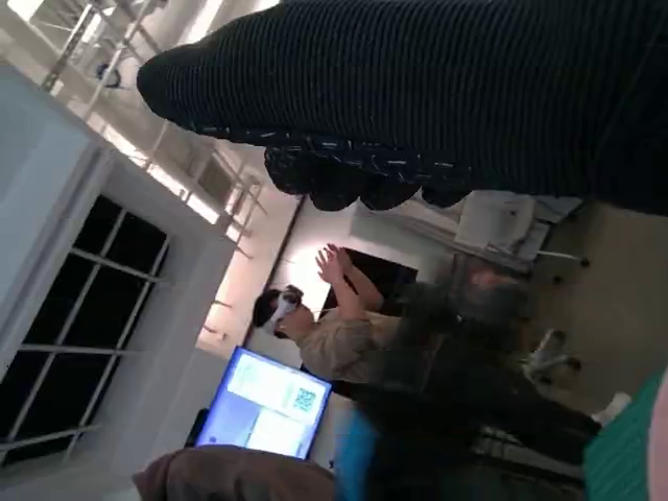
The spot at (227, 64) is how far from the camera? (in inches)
Approximately 3.1 in.
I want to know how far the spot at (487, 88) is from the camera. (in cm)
6.1 cm.
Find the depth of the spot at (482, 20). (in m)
0.061 m, roughly.
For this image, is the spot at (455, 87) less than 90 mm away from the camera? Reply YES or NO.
YES
